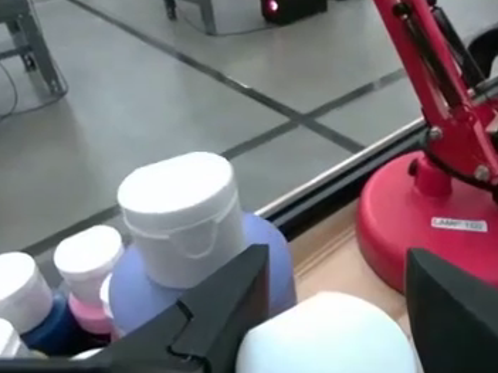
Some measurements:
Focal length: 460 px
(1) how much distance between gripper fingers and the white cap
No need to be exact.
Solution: 4 centimetres
